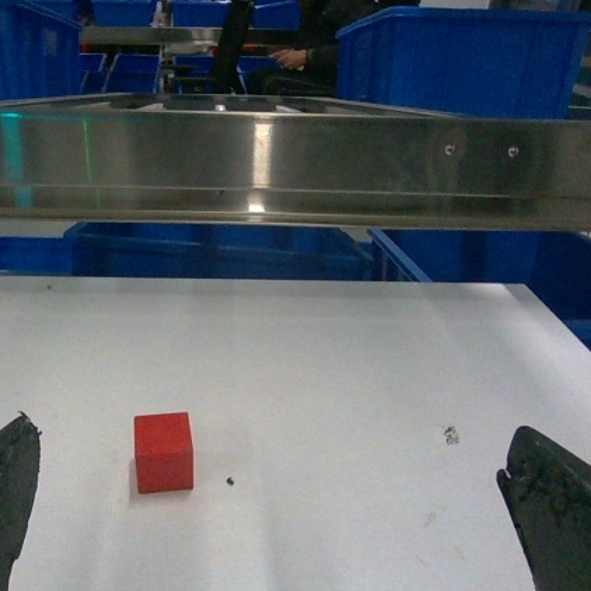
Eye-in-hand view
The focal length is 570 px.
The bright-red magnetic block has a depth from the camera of 34.2 cm.
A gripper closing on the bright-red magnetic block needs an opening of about 3.4 cm.
